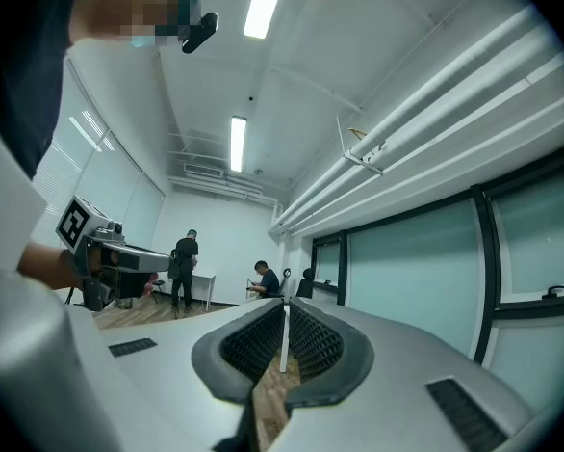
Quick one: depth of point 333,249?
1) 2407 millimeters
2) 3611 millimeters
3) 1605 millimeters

1

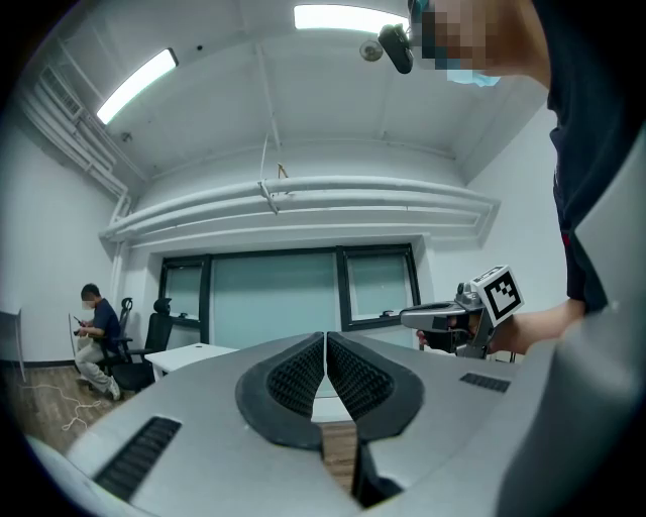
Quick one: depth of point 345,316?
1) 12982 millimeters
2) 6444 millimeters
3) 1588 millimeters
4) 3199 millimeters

3

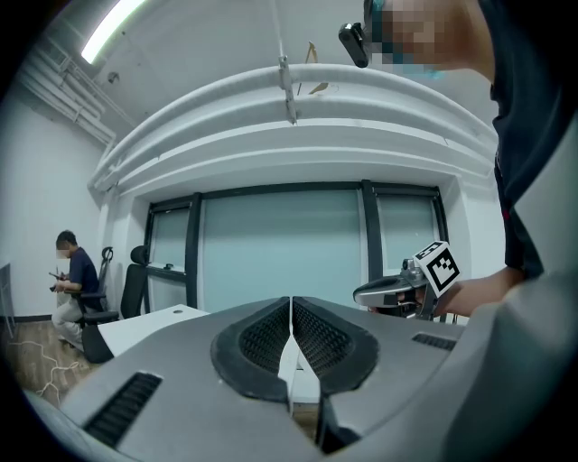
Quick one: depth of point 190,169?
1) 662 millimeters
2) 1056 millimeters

2

